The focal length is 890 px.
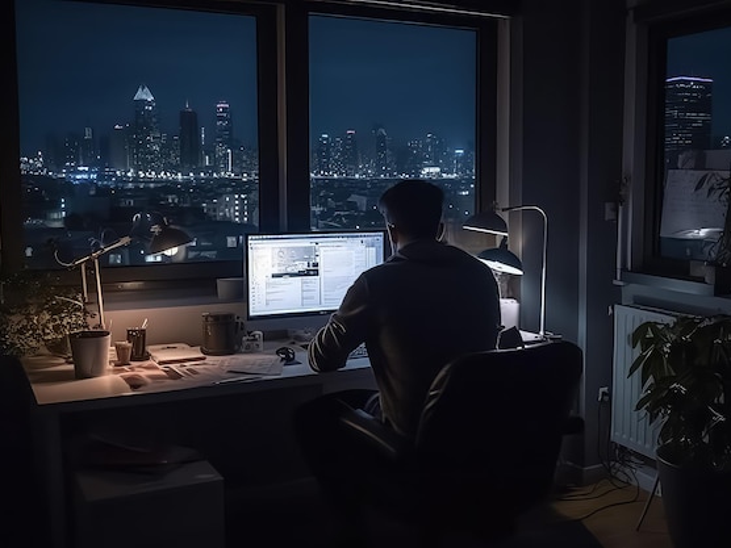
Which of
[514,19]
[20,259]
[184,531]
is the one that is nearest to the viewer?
[184,531]

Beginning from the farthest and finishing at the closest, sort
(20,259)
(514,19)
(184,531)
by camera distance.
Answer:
(514,19)
(20,259)
(184,531)

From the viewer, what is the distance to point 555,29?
3885 mm

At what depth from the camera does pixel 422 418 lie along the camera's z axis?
7.49ft

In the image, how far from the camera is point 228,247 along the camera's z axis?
3.66 metres

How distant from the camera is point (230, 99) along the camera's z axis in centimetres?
363

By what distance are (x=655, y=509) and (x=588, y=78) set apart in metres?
1.85

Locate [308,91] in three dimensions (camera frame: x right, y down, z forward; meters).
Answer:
(-0.24, -0.75, 3.65)

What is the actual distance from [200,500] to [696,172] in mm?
2496

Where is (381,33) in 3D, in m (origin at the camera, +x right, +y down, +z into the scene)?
(0.07, -1.06, 3.92)

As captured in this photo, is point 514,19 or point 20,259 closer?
point 20,259

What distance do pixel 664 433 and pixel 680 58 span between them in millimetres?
1661

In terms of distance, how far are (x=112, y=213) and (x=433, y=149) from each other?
145 cm

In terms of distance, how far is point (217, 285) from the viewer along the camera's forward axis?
3474 mm

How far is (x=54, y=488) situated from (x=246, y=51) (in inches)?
74.4

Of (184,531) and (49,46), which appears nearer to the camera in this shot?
(184,531)

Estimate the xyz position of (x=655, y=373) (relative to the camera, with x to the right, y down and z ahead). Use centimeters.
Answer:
(108, 37, 329)

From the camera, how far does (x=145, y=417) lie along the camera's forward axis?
135 inches

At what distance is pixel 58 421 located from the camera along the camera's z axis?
8.55 feet

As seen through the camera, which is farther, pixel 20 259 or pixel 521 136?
pixel 521 136

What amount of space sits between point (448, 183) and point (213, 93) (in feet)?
3.76

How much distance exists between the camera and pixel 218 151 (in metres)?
3.62

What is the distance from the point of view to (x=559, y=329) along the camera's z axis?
3987mm
